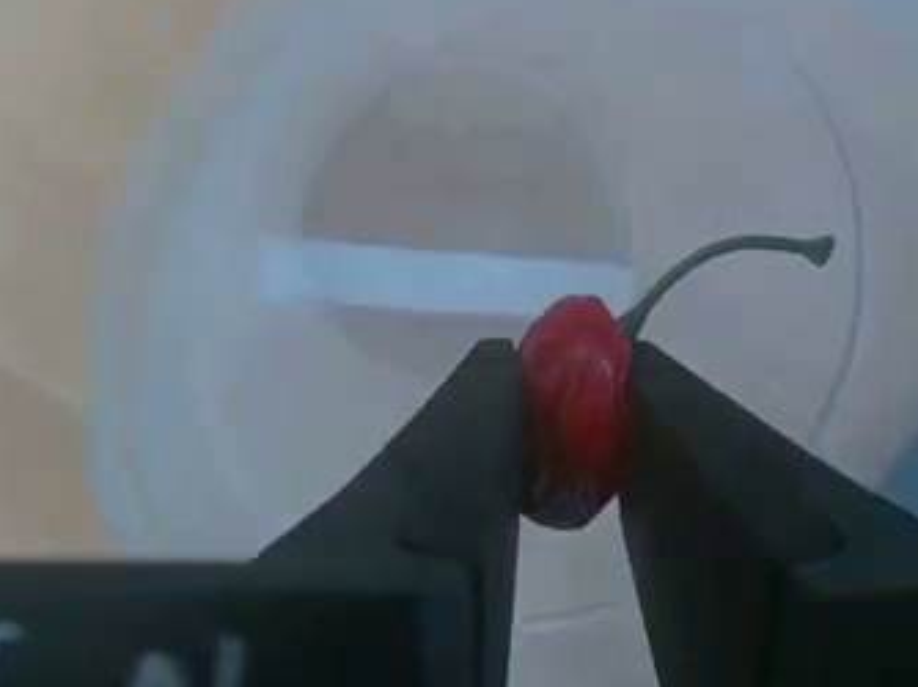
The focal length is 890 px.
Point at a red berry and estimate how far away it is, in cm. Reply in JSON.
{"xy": [573, 344], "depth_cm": 9.3}
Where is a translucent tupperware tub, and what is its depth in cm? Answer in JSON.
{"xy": [608, 56], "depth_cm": 16.4}
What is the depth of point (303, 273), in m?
0.161
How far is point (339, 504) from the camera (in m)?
0.068
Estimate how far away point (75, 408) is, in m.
0.161
